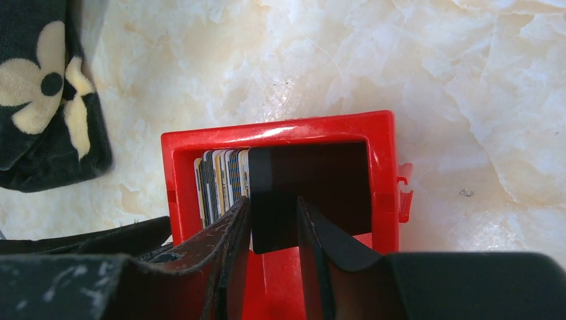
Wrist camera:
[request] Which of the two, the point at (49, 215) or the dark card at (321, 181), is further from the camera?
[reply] the point at (49, 215)
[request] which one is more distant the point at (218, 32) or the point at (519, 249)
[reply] the point at (218, 32)
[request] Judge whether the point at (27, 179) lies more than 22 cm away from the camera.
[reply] yes
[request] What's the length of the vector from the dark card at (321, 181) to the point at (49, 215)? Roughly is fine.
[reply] 40 cm
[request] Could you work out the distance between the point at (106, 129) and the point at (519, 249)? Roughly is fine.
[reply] 36 cm
